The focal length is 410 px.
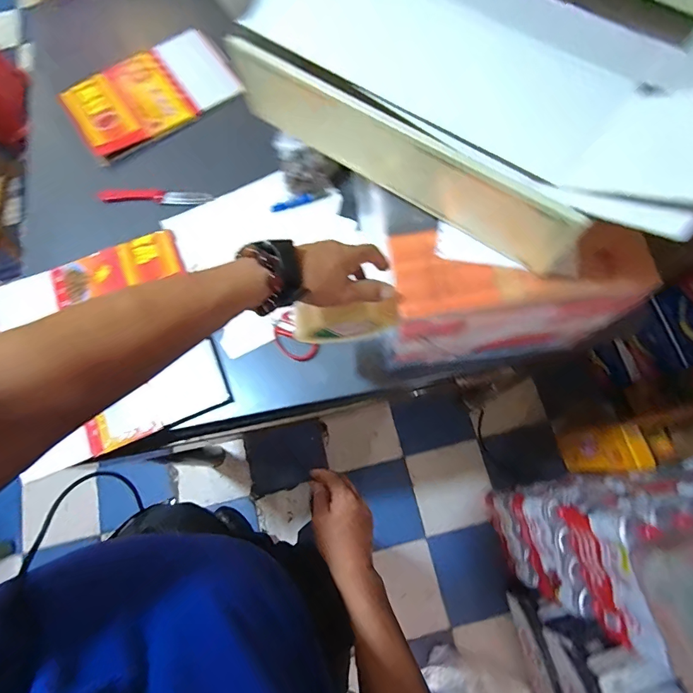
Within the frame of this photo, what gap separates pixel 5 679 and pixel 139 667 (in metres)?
0.061

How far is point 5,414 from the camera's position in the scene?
0.769 feet

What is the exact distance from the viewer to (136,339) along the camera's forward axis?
285mm

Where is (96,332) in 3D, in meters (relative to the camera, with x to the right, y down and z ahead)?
(-0.165, -0.009, 0.273)

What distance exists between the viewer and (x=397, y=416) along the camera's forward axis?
1.371 meters

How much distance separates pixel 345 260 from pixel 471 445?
1.056m

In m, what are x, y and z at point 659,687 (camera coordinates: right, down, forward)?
(0.530, 0.578, 0.700)

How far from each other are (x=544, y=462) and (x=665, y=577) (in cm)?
84.3

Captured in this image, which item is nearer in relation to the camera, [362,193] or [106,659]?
[106,659]

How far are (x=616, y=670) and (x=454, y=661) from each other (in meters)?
0.522

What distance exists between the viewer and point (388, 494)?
1.323 metres

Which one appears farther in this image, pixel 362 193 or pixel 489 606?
pixel 489 606

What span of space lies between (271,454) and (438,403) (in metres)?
0.568

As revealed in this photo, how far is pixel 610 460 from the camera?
103.6 centimetres

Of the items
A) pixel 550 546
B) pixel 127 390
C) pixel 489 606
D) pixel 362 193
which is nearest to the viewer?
pixel 127 390

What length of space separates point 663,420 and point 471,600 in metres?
0.717

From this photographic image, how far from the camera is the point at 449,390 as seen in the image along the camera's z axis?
4.403 feet

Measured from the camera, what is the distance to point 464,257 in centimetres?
46.0

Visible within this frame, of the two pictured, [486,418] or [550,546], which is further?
[486,418]

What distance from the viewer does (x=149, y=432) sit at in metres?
0.615

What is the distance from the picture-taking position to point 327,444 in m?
1.366

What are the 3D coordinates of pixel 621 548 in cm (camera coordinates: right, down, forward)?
(47.5, 34.9, 71.4)

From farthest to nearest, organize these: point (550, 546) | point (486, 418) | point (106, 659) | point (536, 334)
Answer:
point (486, 418) > point (550, 546) > point (536, 334) > point (106, 659)
